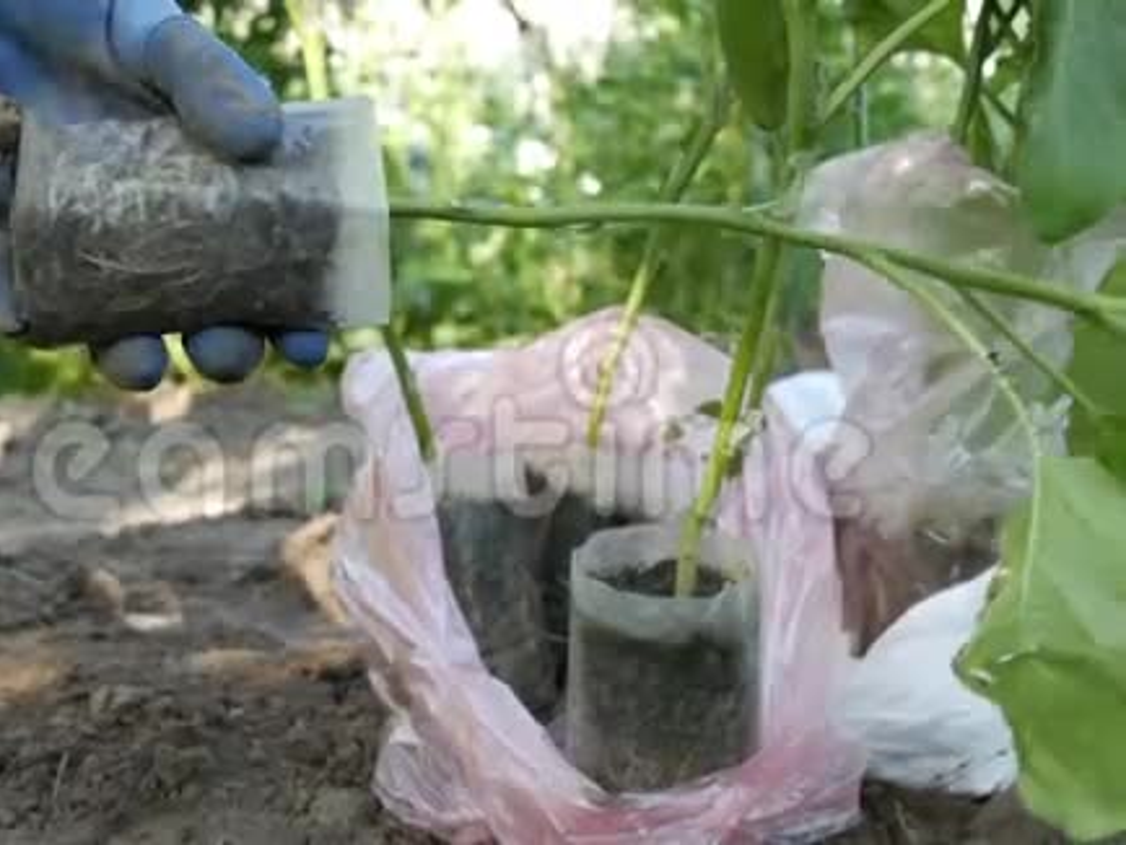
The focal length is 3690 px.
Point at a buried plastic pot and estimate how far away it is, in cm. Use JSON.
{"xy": [657, 662], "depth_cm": 149.7}
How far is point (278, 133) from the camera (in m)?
1.255
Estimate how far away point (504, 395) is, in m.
1.672
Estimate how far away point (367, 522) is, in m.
1.596
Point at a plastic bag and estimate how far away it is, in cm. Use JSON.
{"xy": [927, 371], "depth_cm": 162.1}
